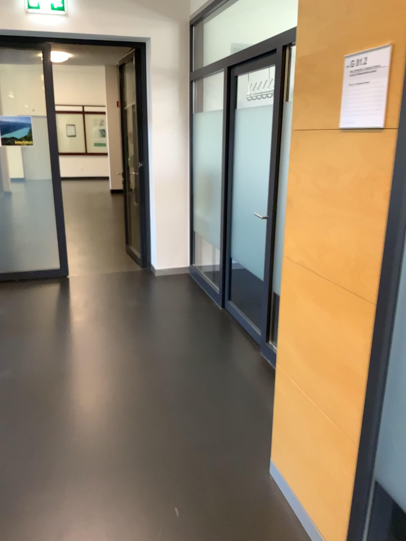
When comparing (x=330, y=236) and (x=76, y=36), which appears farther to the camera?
(x=76, y=36)

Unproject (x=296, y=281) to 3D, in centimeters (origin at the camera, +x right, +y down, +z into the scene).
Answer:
(37, 6, 177)

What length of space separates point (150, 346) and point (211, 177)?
2222 millimetres

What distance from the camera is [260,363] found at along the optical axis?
3.19 m

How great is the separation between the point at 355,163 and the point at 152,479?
1.67m

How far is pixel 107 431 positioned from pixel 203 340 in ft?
4.12

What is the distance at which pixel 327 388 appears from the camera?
1.62 metres

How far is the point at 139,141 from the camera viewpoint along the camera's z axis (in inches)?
193

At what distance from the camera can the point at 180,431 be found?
2.47 metres

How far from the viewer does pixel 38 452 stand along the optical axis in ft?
7.50

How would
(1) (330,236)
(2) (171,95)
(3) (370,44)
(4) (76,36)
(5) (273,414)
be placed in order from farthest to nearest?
(2) (171,95) > (4) (76,36) > (5) (273,414) > (1) (330,236) > (3) (370,44)

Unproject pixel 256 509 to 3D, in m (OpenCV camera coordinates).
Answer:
(0.23, 1.06, 1.97)

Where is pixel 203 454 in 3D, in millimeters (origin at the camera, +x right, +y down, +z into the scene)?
(4, 959, 2291)

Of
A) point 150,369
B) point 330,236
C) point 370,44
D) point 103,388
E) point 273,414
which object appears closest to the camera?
point 370,44

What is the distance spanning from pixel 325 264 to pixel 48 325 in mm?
2853

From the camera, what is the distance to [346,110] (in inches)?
54.1

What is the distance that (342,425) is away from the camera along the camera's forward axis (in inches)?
61.1

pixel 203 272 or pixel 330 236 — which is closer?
pixel 330 236

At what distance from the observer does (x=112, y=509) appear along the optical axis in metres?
1.95

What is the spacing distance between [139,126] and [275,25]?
7.75 feet

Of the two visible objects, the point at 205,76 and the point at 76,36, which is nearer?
the point at 76,36

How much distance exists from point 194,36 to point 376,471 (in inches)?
175

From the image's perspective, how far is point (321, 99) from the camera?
1523 mm
